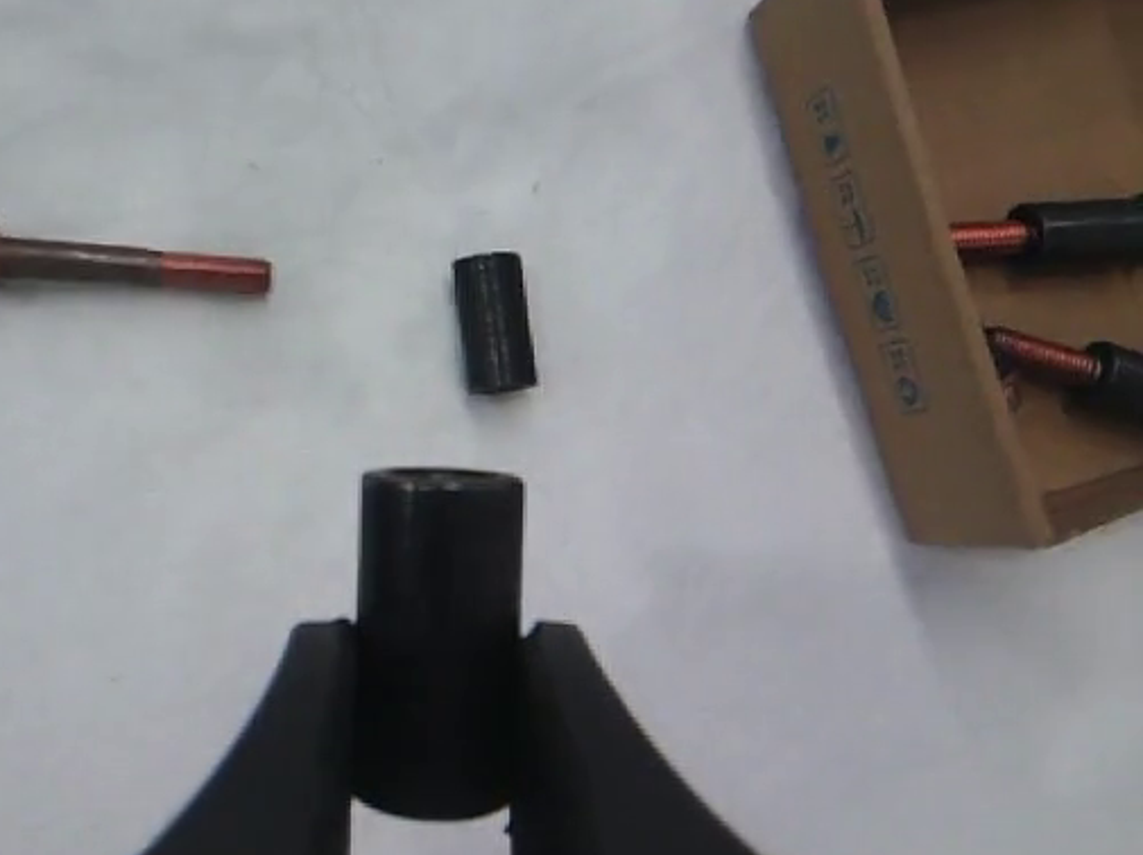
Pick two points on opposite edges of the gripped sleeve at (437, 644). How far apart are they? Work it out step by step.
Real size: about 1.7 cm
Edges: (355, 642), (518, 646)
Size in pixels = sqrt((518 - 355)^2 + (646 - 642)^2) = 163 px
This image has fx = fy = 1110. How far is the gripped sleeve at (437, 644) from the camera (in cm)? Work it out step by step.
Depth = focal length * real size / size in pixels = 1110 * 1.7 / 163 = 11.6 cm
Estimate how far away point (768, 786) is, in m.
0.277
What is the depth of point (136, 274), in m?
0.262
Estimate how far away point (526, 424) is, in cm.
27.7
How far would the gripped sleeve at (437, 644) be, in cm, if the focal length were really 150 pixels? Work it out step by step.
Depth = focal length * real size / size in pixels = 150 * 1.7 / 163 = 1.6 cm
